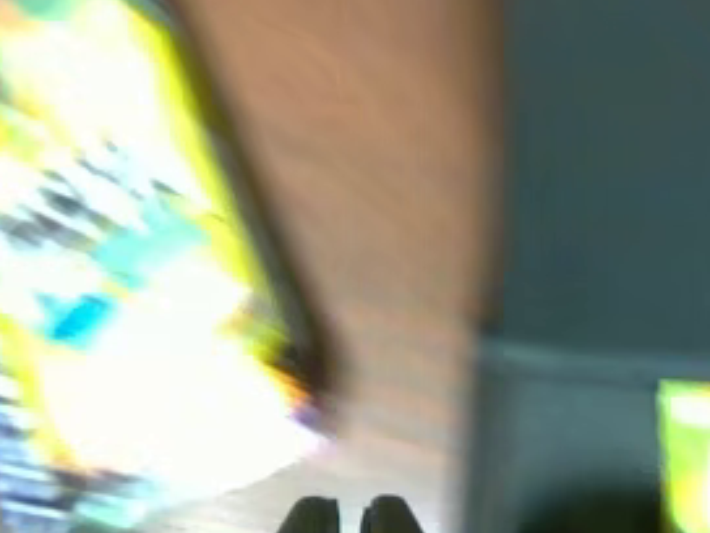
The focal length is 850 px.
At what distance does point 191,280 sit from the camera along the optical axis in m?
0.231

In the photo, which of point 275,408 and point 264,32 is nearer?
point 275,408

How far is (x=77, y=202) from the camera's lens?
0.770 ft

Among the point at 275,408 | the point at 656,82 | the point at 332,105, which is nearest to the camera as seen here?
the point at 656,82

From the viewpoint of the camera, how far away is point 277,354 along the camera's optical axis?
23.4 cm

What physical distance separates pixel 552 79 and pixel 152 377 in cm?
13.1

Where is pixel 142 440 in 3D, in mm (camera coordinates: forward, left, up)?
(236, 59, -48)

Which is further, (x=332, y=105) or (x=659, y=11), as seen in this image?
(x=332, y=105)

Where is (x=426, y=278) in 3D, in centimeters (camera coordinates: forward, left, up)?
(25.8, -2.2, -0.3)

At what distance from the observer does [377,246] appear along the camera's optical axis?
10.21 inches

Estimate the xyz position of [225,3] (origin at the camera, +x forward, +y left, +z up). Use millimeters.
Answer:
(260, 40, 82)

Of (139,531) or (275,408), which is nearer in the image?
(275,408)

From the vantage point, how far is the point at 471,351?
0.258 metres

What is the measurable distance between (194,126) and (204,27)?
43mm

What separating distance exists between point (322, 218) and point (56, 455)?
0.339ft

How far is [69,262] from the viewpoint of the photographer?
235 mm

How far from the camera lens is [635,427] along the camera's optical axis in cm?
25.1

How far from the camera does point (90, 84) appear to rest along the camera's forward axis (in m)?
0.235

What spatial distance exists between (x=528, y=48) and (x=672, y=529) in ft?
0.460

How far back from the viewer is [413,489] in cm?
26.2

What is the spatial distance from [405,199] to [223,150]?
58 millimetres

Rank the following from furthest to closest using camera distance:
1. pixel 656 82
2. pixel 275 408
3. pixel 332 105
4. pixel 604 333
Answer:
pixel 332 105 > pixel 275 408 > pixel 656 82 > pixel 604 333

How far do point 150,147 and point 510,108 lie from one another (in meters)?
0.099
